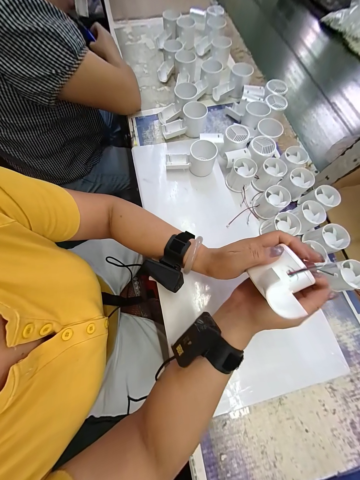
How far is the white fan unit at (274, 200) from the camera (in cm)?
35.2
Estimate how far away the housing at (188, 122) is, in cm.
41.9
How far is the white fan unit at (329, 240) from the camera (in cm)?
33.3
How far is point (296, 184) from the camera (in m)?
0.34
